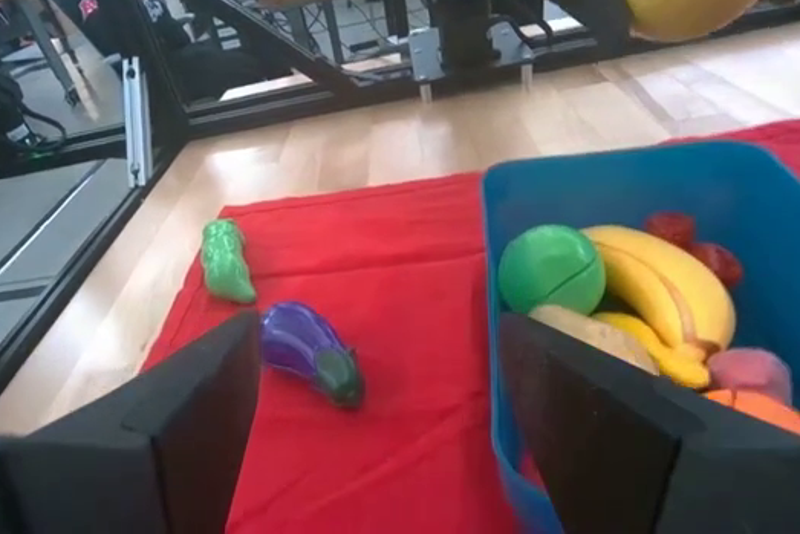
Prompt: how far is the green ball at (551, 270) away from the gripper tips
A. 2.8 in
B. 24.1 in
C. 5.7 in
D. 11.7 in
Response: C. 5.7 in

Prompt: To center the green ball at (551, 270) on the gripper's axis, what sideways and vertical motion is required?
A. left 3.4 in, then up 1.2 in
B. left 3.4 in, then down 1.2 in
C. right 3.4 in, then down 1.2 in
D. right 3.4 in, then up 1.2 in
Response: C. right 3.4 in, then down 1.2 in

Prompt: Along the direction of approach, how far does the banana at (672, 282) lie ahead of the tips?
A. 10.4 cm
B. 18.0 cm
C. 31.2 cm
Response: A. 10.4 cm

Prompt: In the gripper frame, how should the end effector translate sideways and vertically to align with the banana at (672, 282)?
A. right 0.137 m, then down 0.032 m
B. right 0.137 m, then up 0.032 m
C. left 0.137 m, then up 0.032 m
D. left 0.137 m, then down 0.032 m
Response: A. right 0.137 m, then down 0.032 m

